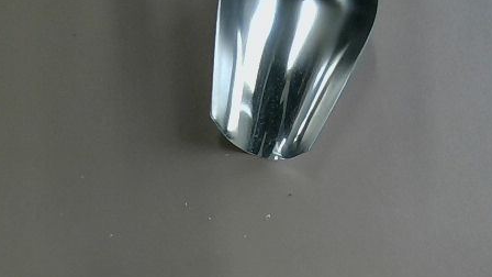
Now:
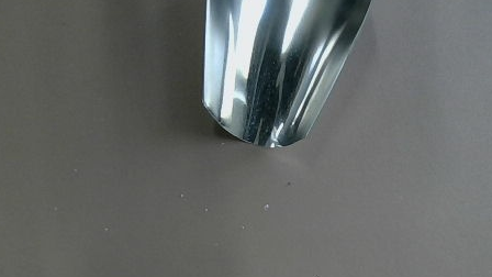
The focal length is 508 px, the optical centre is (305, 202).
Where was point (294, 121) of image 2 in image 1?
[297, 135]
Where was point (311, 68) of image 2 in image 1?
[314, 86]
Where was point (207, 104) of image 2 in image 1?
[213, 117]
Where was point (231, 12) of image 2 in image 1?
[239, 29]
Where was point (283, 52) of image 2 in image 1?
[288, 69]
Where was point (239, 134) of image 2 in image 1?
[244, 146]
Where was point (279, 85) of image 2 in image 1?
[283, 100]
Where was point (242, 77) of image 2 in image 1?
[249, 91]
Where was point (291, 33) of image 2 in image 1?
[296, 51]
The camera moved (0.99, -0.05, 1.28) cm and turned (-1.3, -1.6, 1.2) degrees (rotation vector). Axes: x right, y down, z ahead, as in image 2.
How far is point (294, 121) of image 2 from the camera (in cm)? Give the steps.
Same point in image 1: (297, 135)
Lens distortion: small
With the camera's turn undone = (297, 135) rotated by (1.3, 1.6, -1.2) degrees = (310, 123)
Parallax in x = 310 - 294 = 16 px
Pixels from centre = 310 - 305 = 5 px
Depth = (focal length * move right - pixels from centre * move ahead) / parallax = (508 * 0.99 - 5 * 1.28) / 16 = (502.92 - 6.4) / 16 = 496.52 / 16 = 31.0 cm
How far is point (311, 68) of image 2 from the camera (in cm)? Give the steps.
Same point in image 1: (314, 86)
Lens distortion: small
With the camera's turn undone = (314, 86) rotated by (1.3, 1.6, -1.2) degrees = (326, 73)
Parallax in x = 326 - 311 = 15 px
Pixels from centre = 326 - 305 = 21 px
Depth = (focal length * move right - pixels from centre * move ahead) / parallax = (508 * 0.99 - 21 * 1.28) / 15 = (502.92 - 26.88) / 15 = 476.04 / 15 = 31.7 cm
